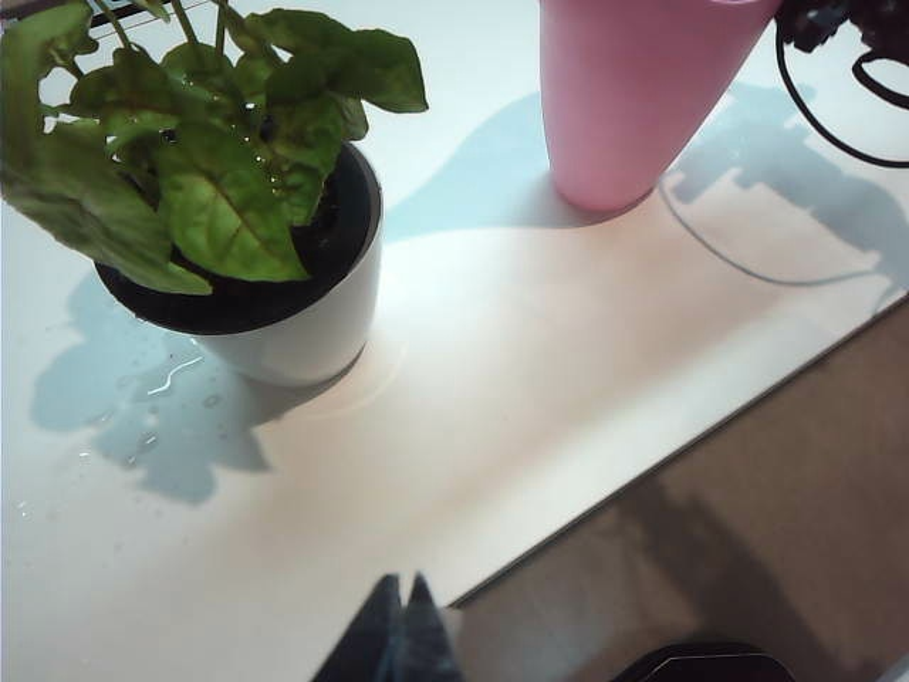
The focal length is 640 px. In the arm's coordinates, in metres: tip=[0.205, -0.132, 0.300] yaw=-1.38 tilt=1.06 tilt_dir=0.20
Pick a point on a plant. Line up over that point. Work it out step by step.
Plant: at (229, 213)
Going straight down, the gripper lands: below the image
Error right in the image ~ -0.081 m
Error up in the image ~ 0.145 m
Image right, in the arm's axes = (cos(yaw), sin(yaw)) = (cos(-1.38), sin(-1.38)) = (0.190, -0.982)
Image up, in the arm's axes = (-sin(yaw), cos(yaw)) = (0.982, 0.190)
Move = error right * image right + error up * image up = -0.081 * (0.190, -0.982) + 0.145 * (0.982, 0.190) = (0.127, 0.107) m
Goal = tip + move = (0.205, -0.132) + (0.127, 0.107) = (0.332, -0.025) m
Length of the move = sqrt(0.127**2 + 0.107**2) = 0.166 m
Lined up before moving (within 0.02 m)? 0.166 >= 0.02, so no
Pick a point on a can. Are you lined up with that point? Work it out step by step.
Can: at (639, 100)
Going straight down, the gripper lands: below the image
Error right in the image ~ 0.103 m
Error up in the image ~ 0.303 m
Image right, in the arm's axes = (cos(yaw), sin(yaw)) = (cos(-1.38), sin(-1.38)) = (0.190, -0.982)
Image up, in the arm's axes = (-sin(yaw), cos(yaw)) = (0.982, 0.190)
Move = error right * image right + error up * image up = 0.103 * (0.190, -0.982) + 0.303 * (0.982, 0.190) = (0.317, -0.044) m
Goal = tip + move = (0.205, -0.132) + (0.317, -0.044) = (0.522, -0.176) m
Length of the move = sqrt(0.317**2 + (-0.044)**2) = 0.320 m
Lined up (within 0.02 m)? 0.320 >= 0.02, so no
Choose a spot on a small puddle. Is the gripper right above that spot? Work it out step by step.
Small puddle: at (161, 388)
Going straight down, the gripper lands: below the image
Error right in the image ~ -0.190 m
Error up in the image ~ 0.172 m
Image right, in the arm's axes = (cos(yaw), sin(yaw)) = (cos(-1.38), sin(-1.38)) = (0.190, -0.982)
Image up, in the arm's axes = (-sin(yaw), cos(yaw)) = (0.982, 0.190)
Move = error right * image right + error up * image up = -0.190 * (0.190, -0.982) + 0.172 * (0.982, 0.190) = (0.133, 0.219) m
Goal = tip + move = (0.205, -0.132) + (0.133, 0.219) = (0.338, 0.087) m
Length of the move = sqrt(0.133**2 + 0.219**2) = 0.256 m
Lined up (within 0.02 m)? 0.256 >= 0.02, so no
